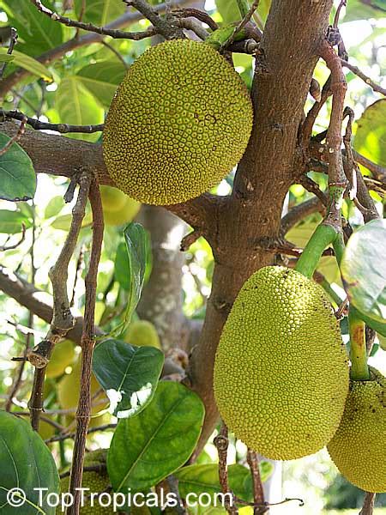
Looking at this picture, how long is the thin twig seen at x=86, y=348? ~0.58 m.
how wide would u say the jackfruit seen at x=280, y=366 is ~0.22 m.
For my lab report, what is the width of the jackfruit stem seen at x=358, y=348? ~0.03 m.
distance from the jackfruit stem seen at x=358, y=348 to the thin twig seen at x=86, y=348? ~0.49 m.
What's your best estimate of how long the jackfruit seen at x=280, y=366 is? ~0.32 m.
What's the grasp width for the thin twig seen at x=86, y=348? ~0.02 m.
